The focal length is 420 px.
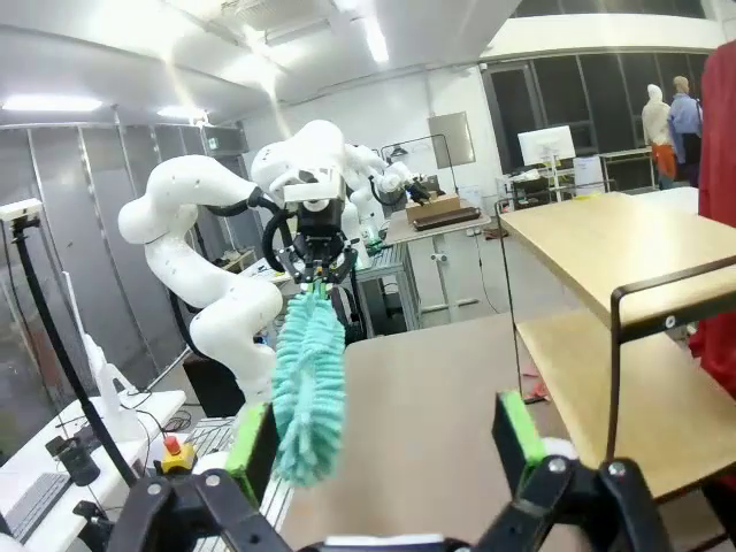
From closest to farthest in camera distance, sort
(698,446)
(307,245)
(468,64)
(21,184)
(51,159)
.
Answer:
(698,446)
(307,245)
(21,184)
(51,159)
(468,64)

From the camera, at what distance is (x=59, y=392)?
2.391m

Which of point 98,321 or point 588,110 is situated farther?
point 588,110

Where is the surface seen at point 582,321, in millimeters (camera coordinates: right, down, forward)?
(331, 55, 585)

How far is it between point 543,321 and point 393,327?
2189 millimetres

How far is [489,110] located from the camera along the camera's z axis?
19.503 feet

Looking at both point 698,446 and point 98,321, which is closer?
point 698,446

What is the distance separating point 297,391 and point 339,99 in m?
6.166

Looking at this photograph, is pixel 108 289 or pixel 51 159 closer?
pixel 51 159

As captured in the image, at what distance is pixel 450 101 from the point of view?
230.34 inches

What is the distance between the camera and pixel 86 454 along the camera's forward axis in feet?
2.551

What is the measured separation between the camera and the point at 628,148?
5.860 meters

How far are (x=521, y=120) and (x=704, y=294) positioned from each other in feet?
22.205

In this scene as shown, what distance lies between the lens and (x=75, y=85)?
2279 millimetres

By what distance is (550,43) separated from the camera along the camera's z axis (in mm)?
5090

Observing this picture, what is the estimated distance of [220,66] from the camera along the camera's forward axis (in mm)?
3472

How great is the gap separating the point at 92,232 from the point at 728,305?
13.048 ft

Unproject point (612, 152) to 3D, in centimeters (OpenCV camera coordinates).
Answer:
(407.6, -224.8, 587.9)

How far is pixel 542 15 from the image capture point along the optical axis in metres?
4.917

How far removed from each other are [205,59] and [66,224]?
74.28 inches

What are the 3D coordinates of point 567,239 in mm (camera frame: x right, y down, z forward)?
(202, -47, 388)

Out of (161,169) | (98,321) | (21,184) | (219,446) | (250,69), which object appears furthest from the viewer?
(250,69)

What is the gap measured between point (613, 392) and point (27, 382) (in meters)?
3.136
